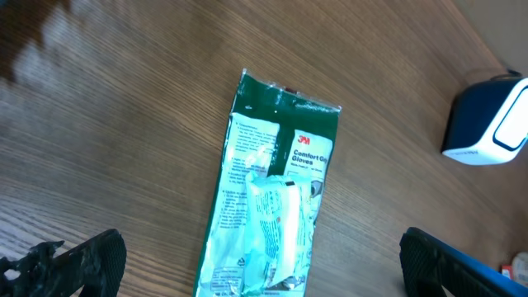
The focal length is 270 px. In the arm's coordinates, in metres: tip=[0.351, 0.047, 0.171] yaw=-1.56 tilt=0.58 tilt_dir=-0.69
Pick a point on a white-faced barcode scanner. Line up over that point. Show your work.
White-faced barcode scanner: at (484, 139)
Where the gripper would land: (189, 178)
Offset right in the image ≈ 0.379 m
Offset up in the image ≈ 0.043 m
Image right, in the arm's axes = (cos(yaw), sin(yaw)) = (cos(-1.56), sin(-1.56)) = (0.011, -1.000)
Image up, in the arm's axes = (-sin(yaw), cos(yaw)) = (1.000, 0.011)
Move = offset right · image right + offset up · image up = 0.379 · (0.011, -1.000) + 0.043 · (1.000, 0.011) = (0.047, -0.379) m
New position = tip + move = (0.351, 0.047) + (0.047, -0.379) = (0.398, -0.332) m
Length of the move = √(0.047² + (-0.379)²) = 0.382 m
Already lined up (within 0.02 m)? 0.382 ≥ 0.02, so no
